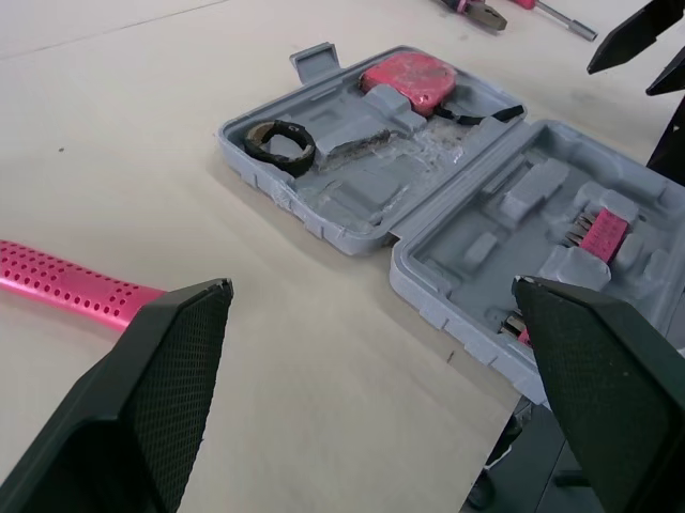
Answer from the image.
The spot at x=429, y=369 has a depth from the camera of seven inches.
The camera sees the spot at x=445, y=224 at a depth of nine inches.
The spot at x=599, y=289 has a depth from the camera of eight inches.
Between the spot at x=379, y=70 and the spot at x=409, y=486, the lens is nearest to the spot at x=409, y=486.
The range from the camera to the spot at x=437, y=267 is eight inches.
